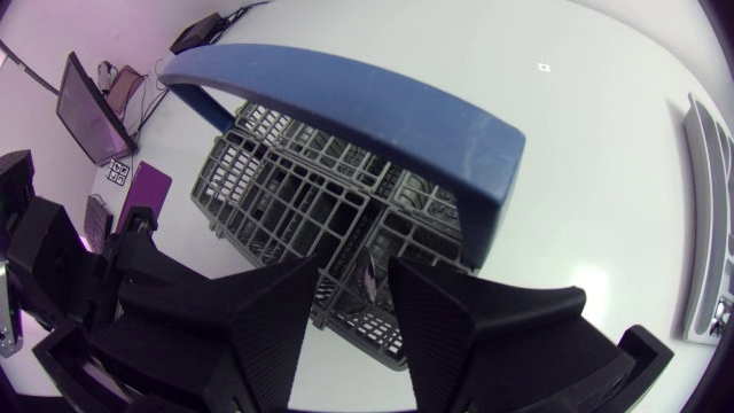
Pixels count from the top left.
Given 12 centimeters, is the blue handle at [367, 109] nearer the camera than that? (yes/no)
Yes.
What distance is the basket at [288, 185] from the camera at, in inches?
I'd say 6.6 inches.
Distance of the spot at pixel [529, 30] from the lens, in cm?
Roughly 28.4 centimeters.
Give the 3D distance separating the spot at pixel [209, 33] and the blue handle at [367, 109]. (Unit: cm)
Approximately 89.8 centimeters.
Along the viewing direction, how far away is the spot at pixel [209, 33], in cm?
Around 62.6 centimeters.
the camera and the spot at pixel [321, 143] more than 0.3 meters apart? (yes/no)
No.
